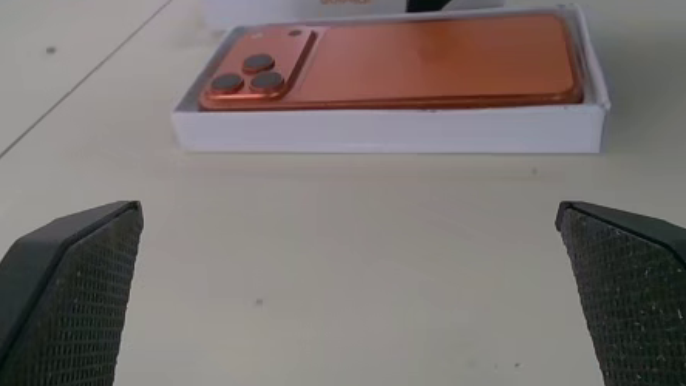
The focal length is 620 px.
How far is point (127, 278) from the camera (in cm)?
9.6
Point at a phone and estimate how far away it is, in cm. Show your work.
Pixel: (490, 60)
Edges: (214, 73), (575, 57)
Apparent size = √((575 - 214)² + (73 - 57)²) = 361 px
Actual size ≈ 15.6 cm
Depth = focal length × actual size / apparent size = 620 × 15.6 / 361 = 26.8 cm
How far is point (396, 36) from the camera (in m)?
0.286
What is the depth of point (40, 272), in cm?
7.0
